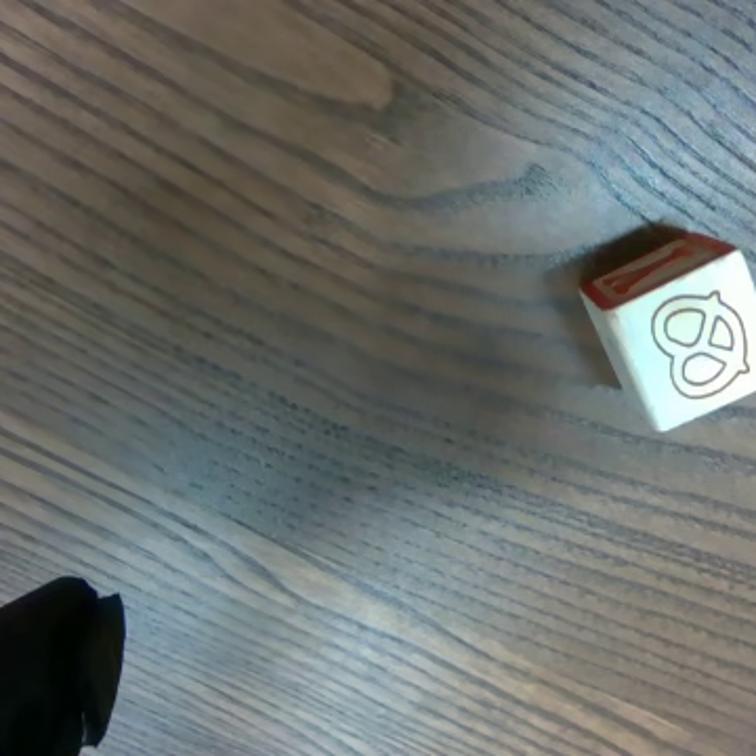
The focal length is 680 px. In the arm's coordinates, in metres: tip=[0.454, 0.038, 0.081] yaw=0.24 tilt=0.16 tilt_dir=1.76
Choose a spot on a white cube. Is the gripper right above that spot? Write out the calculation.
White cube: at (677, 311)
Going straight down, the gripper lands at: (429, 413)
Offset right in the picture ~ 0.050 m
Offset up in the picture ~ 0.033 m
Picture right, in the arm's axes = (cos(yaw), sin(yaw)) = (cos(0.24), sin(0.24)) = (0.971, 0.238)
Picture up, in the arm's axes = (-sin(yaw), cos(yaw)) = (-0.238, 0.971)
Move = offset right * picture right + offset up * picture up = 0.050 * (0.971, 0.238) + 0.033 * (-0.238, 0.971) = (0.041, 0.044) m
New position = tip + move = (0.454, 0.038) + (0.041, 0.044) = (0.495, 0.082) m
Length of the move = sqrt(0.041**2 + 0.044**2) = 0.060 m
Lined up (within 0.02 m)? 0.060 >= 0.02, so no
